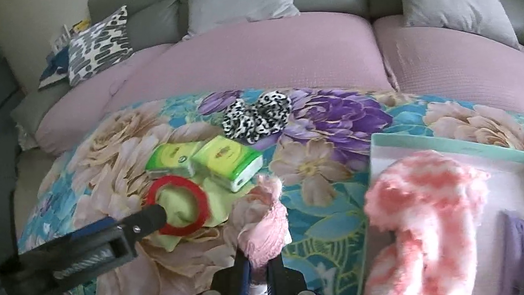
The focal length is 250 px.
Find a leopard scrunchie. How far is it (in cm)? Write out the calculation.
Location: (256, 117)
Edge pixels: (222, 127), (291, 111)
Span in the image = √((291 - 222)² + (127 - 111)²) = 71 px
Actual span ≈ 8.3 cm
Distance from the camera = focal length · actual span / span in the image = 250 · 8.3 / 71 = 29.2 cm
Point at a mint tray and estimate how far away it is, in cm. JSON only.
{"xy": [449, 145], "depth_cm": 18.0}
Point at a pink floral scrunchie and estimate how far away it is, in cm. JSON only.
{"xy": [263, 231], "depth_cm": 10.9}
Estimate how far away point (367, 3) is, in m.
0.612
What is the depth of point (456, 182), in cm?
11.4
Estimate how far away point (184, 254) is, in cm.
21.8
